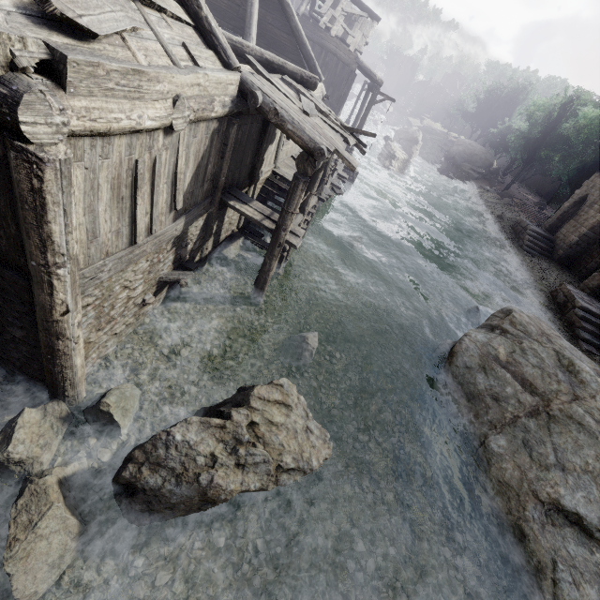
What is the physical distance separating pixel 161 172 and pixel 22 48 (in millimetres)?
2674

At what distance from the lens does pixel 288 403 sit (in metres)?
6.12

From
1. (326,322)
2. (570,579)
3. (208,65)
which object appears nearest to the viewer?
(208,65)

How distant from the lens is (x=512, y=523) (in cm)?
739

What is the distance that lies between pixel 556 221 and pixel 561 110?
15.9 metres

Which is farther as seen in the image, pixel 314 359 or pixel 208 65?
pixel 314 359

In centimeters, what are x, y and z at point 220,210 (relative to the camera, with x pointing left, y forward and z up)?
(245, 927, 277)

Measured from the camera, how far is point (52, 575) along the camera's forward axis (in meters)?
4.42

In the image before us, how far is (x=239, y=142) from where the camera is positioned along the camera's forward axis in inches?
325

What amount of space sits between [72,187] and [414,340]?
39.2ft

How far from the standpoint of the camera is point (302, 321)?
10.6 m

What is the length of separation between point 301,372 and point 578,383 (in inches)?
323

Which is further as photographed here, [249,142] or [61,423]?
[249,142]

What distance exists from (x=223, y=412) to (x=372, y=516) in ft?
14.7

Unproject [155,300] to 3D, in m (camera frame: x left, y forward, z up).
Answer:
(3.82, 7.92, -0.01)

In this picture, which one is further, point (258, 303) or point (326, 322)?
point (326, 322)

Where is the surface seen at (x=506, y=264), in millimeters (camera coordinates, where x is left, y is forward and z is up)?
(-15719, 22812, 2673)

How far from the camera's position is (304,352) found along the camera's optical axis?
359 inches

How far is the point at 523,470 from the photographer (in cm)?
790

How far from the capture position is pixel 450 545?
23.5ft

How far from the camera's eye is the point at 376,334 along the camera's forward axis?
1163 cm

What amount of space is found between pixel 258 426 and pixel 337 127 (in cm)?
844

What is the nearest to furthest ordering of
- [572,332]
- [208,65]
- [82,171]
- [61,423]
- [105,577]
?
[82,171] → [105,577] → [61,423] → [208,65] → [572,332]
